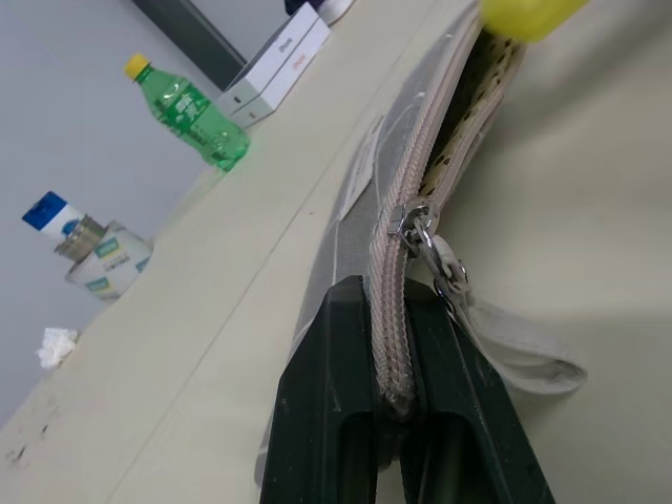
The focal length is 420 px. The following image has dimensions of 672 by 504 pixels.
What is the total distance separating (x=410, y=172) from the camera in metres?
0.083

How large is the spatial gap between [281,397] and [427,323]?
1.04 inches

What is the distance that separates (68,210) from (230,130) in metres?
0.210

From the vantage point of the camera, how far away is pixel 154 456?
8.90 inches

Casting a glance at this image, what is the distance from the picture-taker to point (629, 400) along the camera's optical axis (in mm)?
88

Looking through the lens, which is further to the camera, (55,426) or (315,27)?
(315,27)

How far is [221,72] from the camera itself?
2.935 ft

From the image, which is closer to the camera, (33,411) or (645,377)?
(645,377)

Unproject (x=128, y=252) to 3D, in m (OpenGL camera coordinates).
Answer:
(-0.252, 0.000, -0.502)

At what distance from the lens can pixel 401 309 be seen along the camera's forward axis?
0.228 ft

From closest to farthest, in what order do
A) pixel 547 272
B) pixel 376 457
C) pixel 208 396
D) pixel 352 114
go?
pixel 376 457, pixel 547 272, pixel 208 396, pixel 352 114

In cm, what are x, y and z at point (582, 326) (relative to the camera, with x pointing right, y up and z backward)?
(6.2, -1.9, -10.3)

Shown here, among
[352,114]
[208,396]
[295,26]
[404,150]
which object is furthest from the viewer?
[295,26]

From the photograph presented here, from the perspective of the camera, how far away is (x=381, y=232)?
0.077m

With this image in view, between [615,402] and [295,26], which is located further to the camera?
[295,26]

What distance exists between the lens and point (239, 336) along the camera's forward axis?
0.244m

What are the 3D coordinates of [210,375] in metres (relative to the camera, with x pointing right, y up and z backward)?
(-0.073, -0.071, -0.240)

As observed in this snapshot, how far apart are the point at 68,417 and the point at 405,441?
0.411 m

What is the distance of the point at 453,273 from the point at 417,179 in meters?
0.021

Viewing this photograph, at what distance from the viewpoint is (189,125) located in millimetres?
470

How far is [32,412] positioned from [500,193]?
55.1 centimetres

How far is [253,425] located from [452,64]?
15.9cm

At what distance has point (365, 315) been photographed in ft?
0.234
